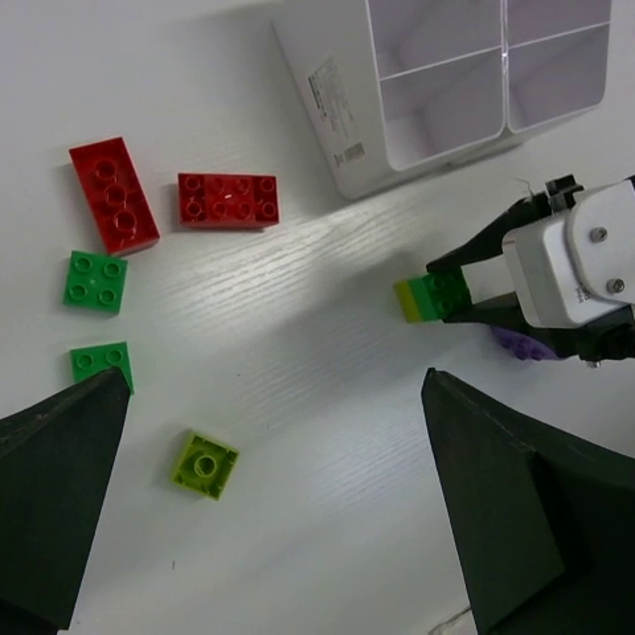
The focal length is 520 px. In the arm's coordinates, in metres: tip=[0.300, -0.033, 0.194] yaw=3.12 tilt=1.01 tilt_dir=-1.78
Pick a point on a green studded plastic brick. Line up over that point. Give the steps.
Green studded plastic brick: at (95, 277)
Going straight down, the gripper lands at: (197, 381)
Error right in the image ≈ -0.061 m
Error up in the image ≈ 0.060 m
Image right, in the arm's axes = (cos(yaw), sin(yaw)) = (cos(3.12), sin(3.12)) = (-1.000, 0.022)
Image up, in the arm's axes = (-sin(yaw), cos(yaw)) = (-0.022, -1.000)
Move = error right × image right + error up × image up = -0.061 × (-1.000, 0.022) + 0.060 × (-0.022, -1.000) = (0.060, -0.061) m
New position = tip + move = (0.300, -0.033) + (0.060, -0.061) = (0.360, -0.094) m
Length of the move = √(0.060² + (-0.061)²) = 0.086 m
Already lined up (within 0.02 m)? 0.086 ≥ 0.02, so no
